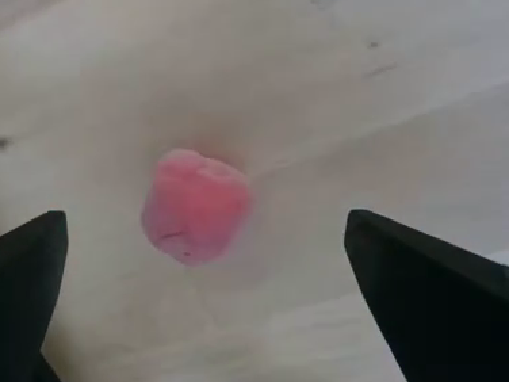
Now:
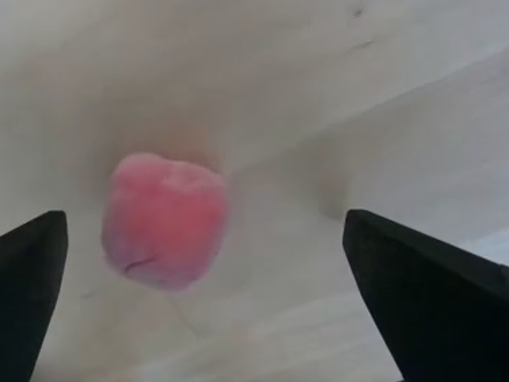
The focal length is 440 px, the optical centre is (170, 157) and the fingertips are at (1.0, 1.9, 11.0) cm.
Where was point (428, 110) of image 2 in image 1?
[438, 132]
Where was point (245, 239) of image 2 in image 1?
[265, 235]
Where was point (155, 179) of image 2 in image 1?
[192, 168]
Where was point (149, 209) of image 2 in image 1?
[185, 191]
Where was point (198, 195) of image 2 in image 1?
[227, 185]
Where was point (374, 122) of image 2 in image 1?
[386, 139]
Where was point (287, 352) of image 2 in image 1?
[298, 350]
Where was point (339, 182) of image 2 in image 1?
[352, 191]
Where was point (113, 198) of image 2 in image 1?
[155, 180]
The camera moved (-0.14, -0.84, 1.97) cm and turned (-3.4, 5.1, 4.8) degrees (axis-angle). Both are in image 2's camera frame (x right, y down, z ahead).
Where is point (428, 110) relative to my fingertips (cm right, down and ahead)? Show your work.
Match in image 1: (438, 132)
Lens distortion: small
With the camera's turn undone = (438, 132) rotated by (3.4, -5.1, -4.8) degrees = (385, 88)
Parallax in x = 385 - 428 = -43 px
Pixels from centre = 385 - 170 = 215 px
Depth = (focal length × move right - pixels from centre × move ahead) / parallax = (440 × (-0.14) - 215 × 1.97) / (-43) = (-61.6 - 423.55) / (-43) = -485.15 / (-43) = 11.3 cm
Right of the camera = (x - centre x) × depth / focal length = (428 - 170) × 11.3 / 440 = 6.6 cm
Down from the camera = (y - centre y) × depth / focal length = (110 - 157) × 11.3 / 440 = -1.2 cm
From the fingertips = (right, down, depth) - fingertips = (6.6, -1.2, 11.3) - (1.0, 1.9, 11.0) = (5.6, -3.1, 0.3) cm
If I closed now, would that point be between the fingertips? no
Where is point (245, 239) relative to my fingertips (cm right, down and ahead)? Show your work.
Match in image 1: (265, 235)
Lens distortion: small
With the camera's turn undone = (265, 235) rotated by (3.4, -5.1, -4.8) degrees = (229, 201)
Parallax in y = 201 - 239 = -38 px
Pixels from centre = 201 - 157 = 44 px
Depth = (focal length × move down - pixels from centre × move ahead) / parallax = (440 × (-0.84) - 44 × 1.97) / (-38) = (-369.6 - 86.68) / (-38) = -456.28 / (-38) = 12.0 cm
Right of the camera = (x - centre x) × depth / focal length = (245 - 170) × 12.0 / 440 = 2.0 cm
Down from the camera = (y - centre y) × depth / focal length = (239 - 157) × 12.0 / 440 = 2.2 cm
From the fingertips = (right, down, depth) - fingertips = (2.0, 2.2, 12.0) - (1.0, 1.9, 11.0) = (1.0, 0.3, 1.0) cm
If I closed now, would that point be between the fingertips? maybe
